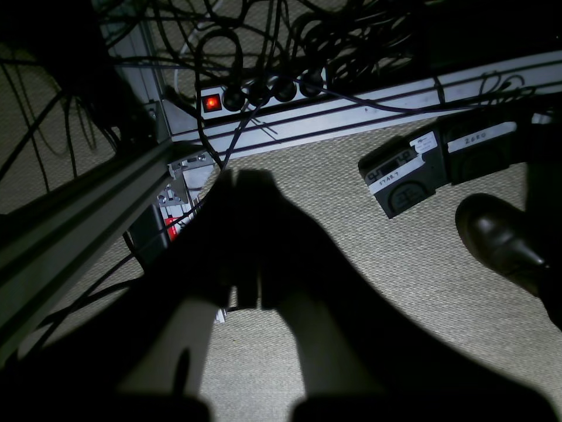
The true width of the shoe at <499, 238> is 12.9 centimeters.
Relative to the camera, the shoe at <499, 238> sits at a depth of 61.6 centimeters.
